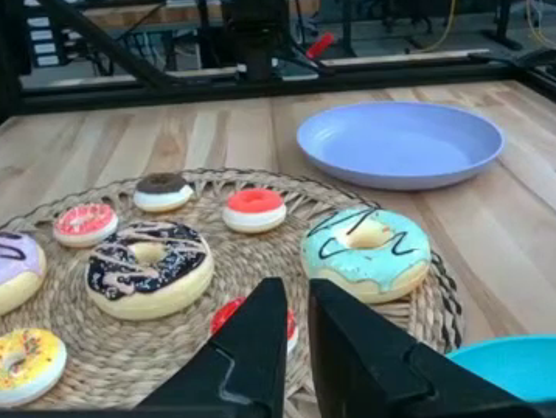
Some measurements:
Moving straight along its axis, the tool tip reaches the level of the chocolate-iced donut located at 151,269 after 18.2 cm.
In the pointing direction, the distance still to close between the jaws and the mint-iced donut located at 378,269 is 17.5 cm.
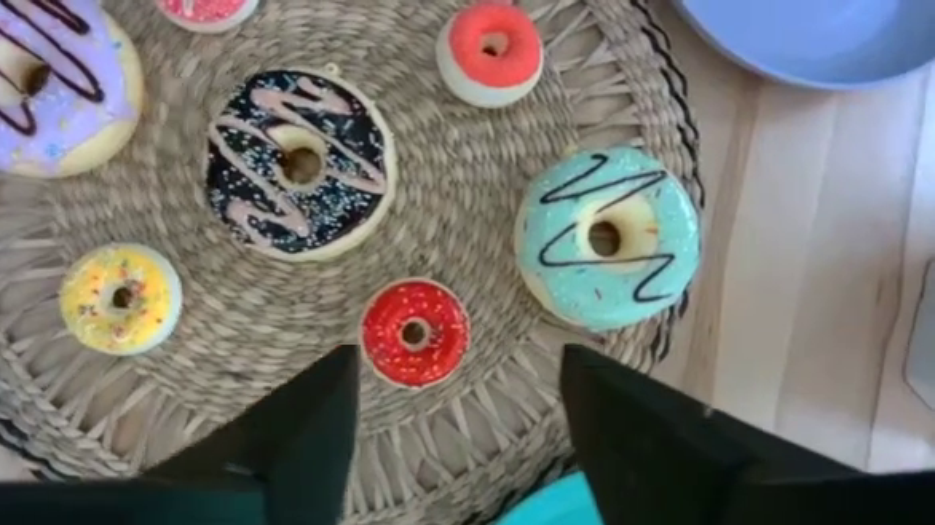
Moving straight along its axis, the tool tip reaches the level of the mint-iced donut located at 607,221 after 14.3 cm.
In the pointing direction, the distance still to close between the jaws and the chocolate-iced donut located at 302,158 is 13.9 cm.
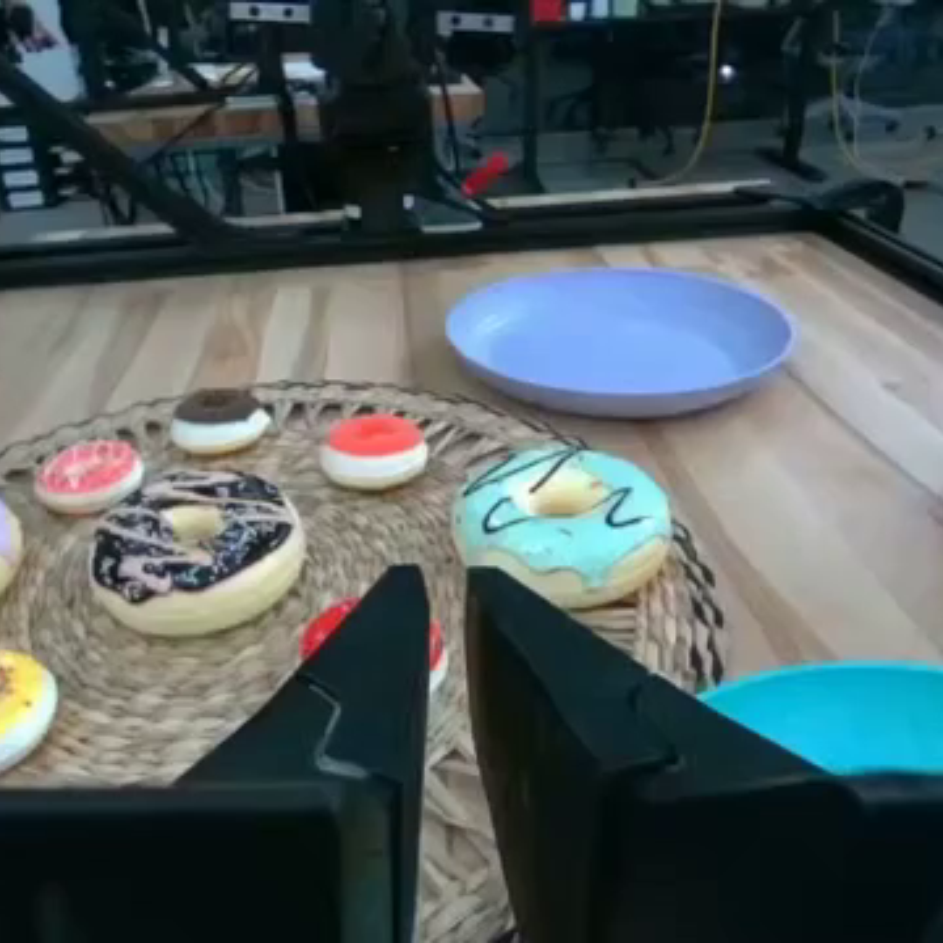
Moving straight along its axis, the tool tip reaches the level of the chocolate-iced donut located at 200,551 after 18.2 cm.
In the pointing direction, the distance still to close between the jaws and the mint-iced donut located at 601,535 is 18.1 cm.
